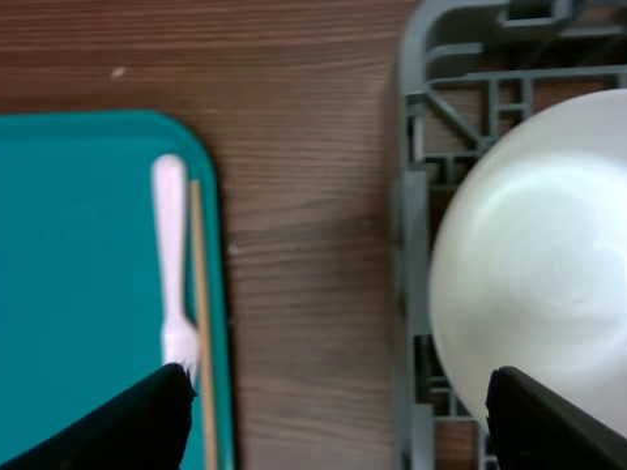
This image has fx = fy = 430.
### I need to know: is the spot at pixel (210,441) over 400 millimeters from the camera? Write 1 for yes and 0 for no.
0

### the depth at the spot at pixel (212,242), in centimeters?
~27.5 centimeters

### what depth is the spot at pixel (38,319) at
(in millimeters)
~306 millimeters

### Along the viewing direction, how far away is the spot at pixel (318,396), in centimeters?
~28.5 centimeters

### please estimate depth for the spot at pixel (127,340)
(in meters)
~0.298 meters

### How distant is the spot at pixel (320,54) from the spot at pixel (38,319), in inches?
~10.4 inches

